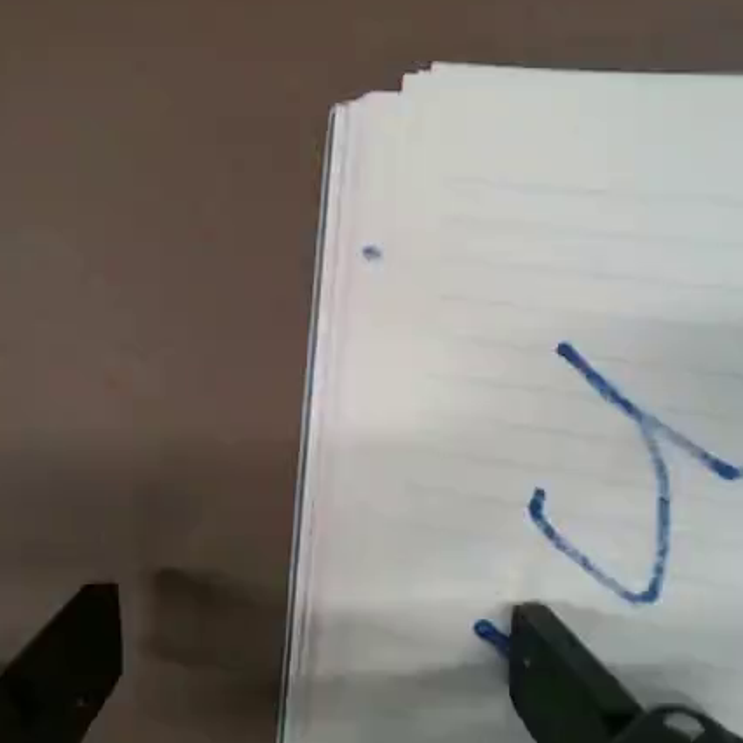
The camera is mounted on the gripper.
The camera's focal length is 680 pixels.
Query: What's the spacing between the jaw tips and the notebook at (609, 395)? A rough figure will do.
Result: 8 cm
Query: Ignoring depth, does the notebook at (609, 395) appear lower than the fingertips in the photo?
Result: no
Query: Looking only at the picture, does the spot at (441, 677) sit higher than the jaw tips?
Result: no
